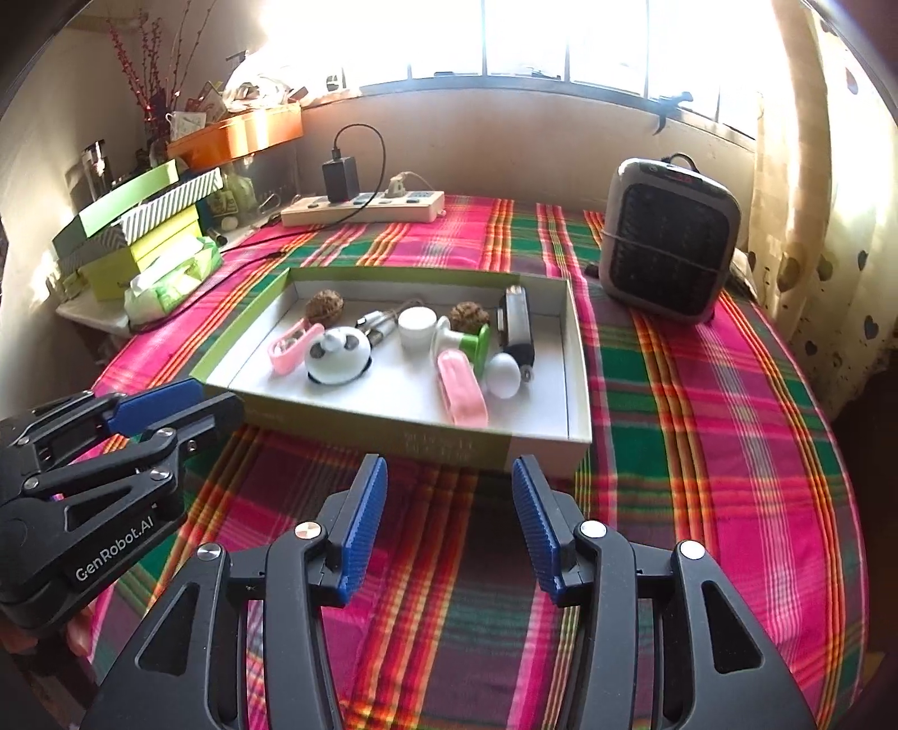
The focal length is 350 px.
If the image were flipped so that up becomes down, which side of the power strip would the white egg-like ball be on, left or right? right
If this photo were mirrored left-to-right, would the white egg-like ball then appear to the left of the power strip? yes
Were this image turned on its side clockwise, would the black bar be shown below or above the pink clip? below
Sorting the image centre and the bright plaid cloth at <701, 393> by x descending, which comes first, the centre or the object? the object
